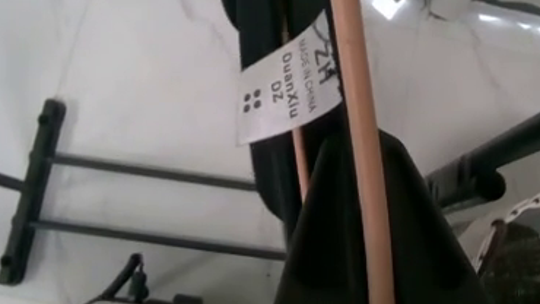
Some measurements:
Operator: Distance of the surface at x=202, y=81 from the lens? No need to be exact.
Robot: It's roughly 44 inches from the lens.
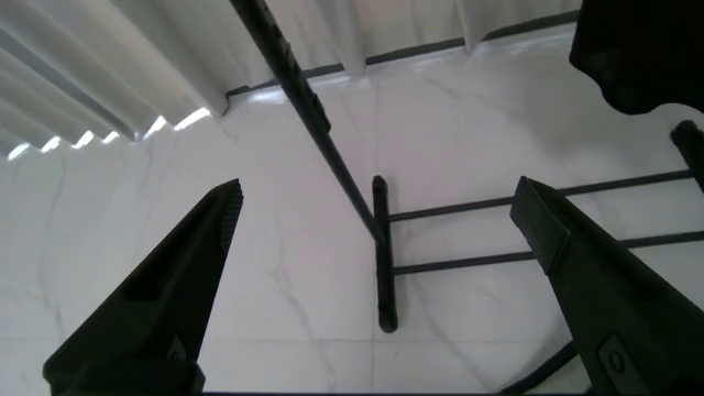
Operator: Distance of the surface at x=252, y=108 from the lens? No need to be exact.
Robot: It's roughly 52 inches from the lens.
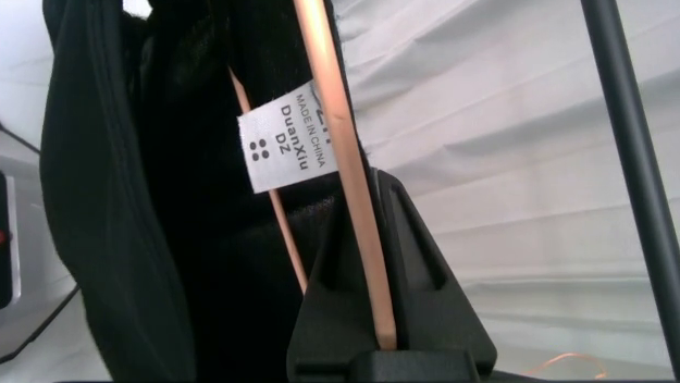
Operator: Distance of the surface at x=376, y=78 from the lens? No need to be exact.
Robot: It's roughly 56 inches from the lens.
